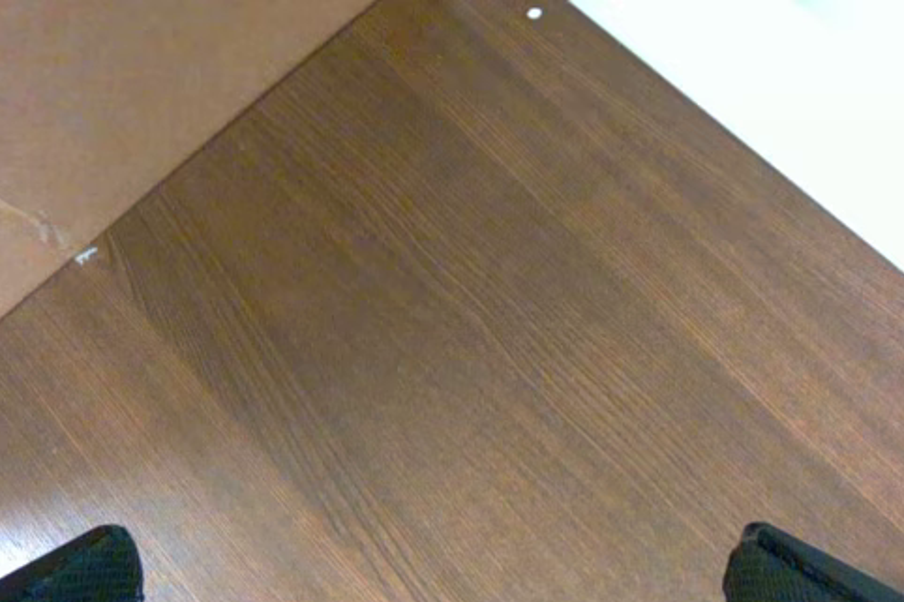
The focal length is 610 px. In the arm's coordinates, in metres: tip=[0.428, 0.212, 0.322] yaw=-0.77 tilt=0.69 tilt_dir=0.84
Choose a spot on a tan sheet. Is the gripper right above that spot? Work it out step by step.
Tan sheet: pixel (32, 104)
Where the gripper would land: (459, 502)
Offset right in the image ≈ -0.273 m
Offset up in the image ≈ 0.247 m
Image right, in the arm's axes = (cos(yaw), sin(yaw)) = (cos(-0.77), sin(-0.77)) = (0.718, -0.696)
Image up, in the arm's axes = (-sin(yaw), cos(yaw)) = (0.696, 0.718)
Move = offset right * image right + offset up * image up = -0.273 * (0.718, -0.696) + 0.247 * (0.696, 0.718) = (-0.024, 0.367) m
Target = tip + move = (0.428, 0.212) + (-0.024, 0.367) = (0.404, 0.579) m
Distance to move = sqrt((-0.024)^2 + 0.367^2) = 0.368 m
Lined up (within 0.02 m)? 0.368 >= 0.02, so no
